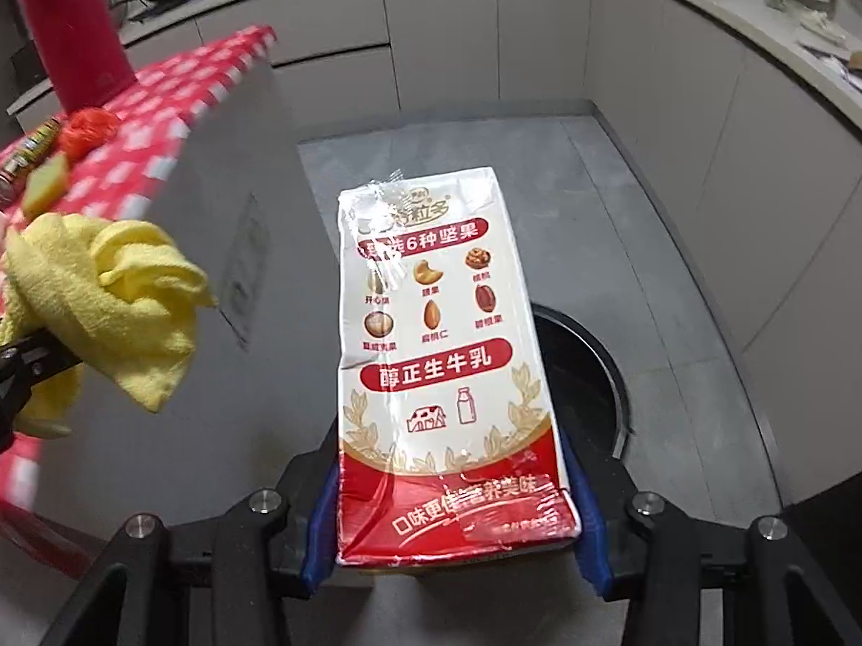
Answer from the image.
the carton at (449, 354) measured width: 4.7 centimeters
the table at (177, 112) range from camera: 36.8 centimeters
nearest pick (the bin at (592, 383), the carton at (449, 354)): The carton
